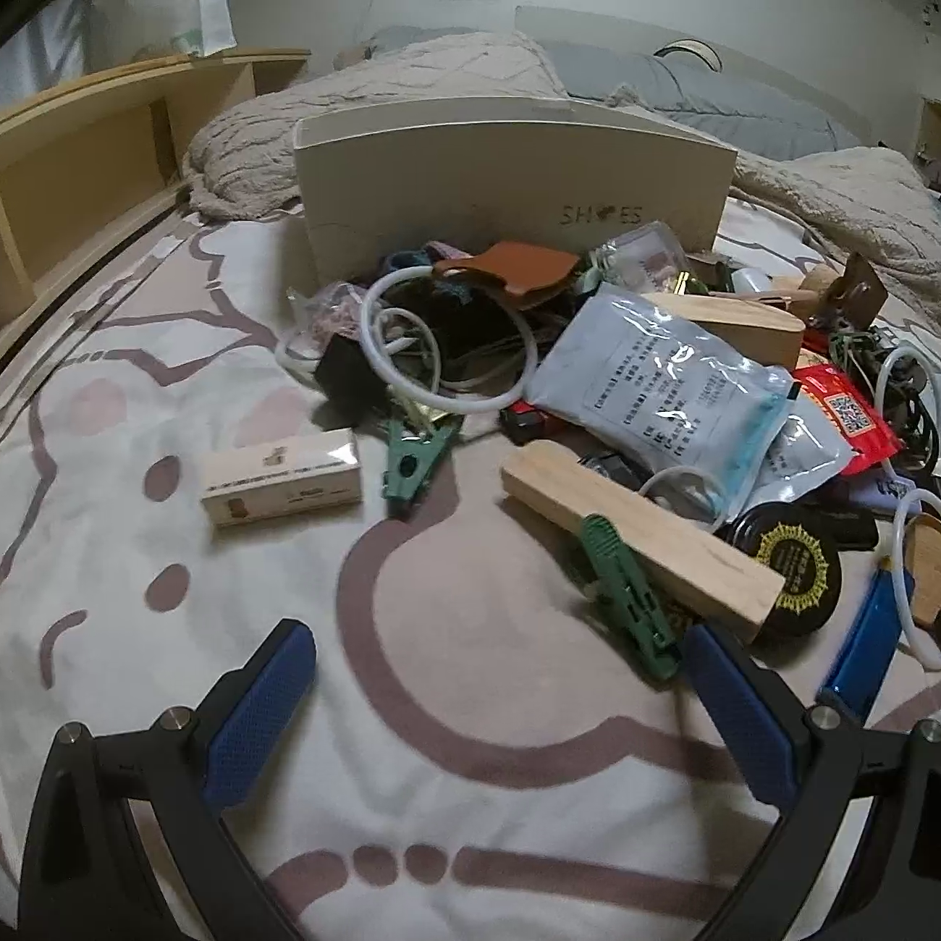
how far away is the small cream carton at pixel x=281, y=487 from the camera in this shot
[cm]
Around 13.0cm.
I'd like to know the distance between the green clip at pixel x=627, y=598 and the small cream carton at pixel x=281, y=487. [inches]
About 4.3in apart.
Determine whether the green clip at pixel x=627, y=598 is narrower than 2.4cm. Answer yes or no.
Yes.
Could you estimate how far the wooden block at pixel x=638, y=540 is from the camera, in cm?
Looks like 11.8cm.
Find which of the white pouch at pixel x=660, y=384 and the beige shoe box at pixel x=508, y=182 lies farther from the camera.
The beige shoe box is the farther one.
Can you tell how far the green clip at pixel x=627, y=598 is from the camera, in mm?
Close to 115mm.
